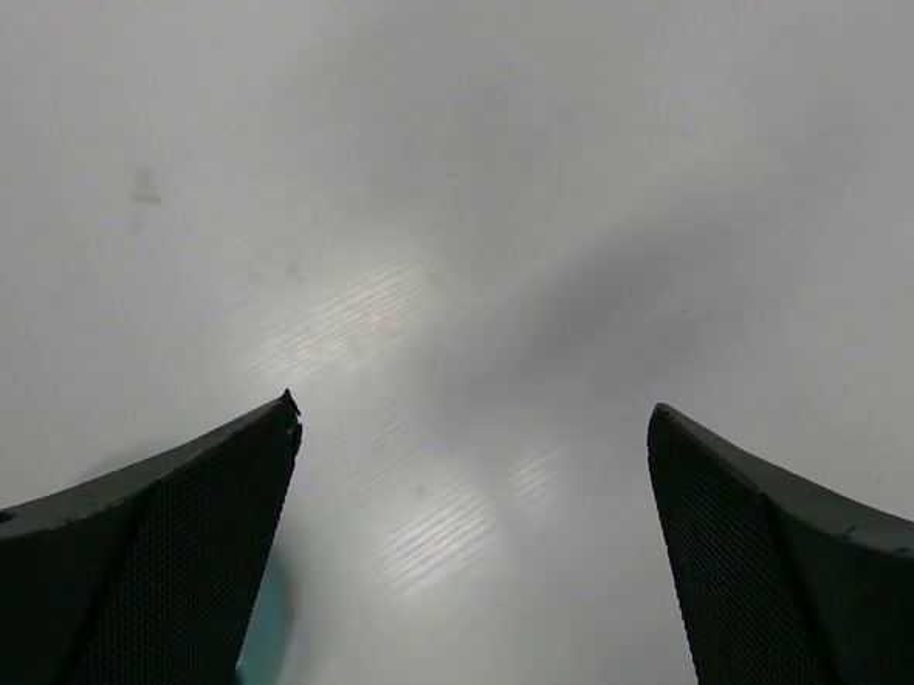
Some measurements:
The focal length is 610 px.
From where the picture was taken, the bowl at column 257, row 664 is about 393 millimetres away.
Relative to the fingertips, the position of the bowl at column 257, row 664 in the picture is lower.
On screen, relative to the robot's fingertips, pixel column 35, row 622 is lower.
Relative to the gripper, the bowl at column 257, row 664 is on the left.
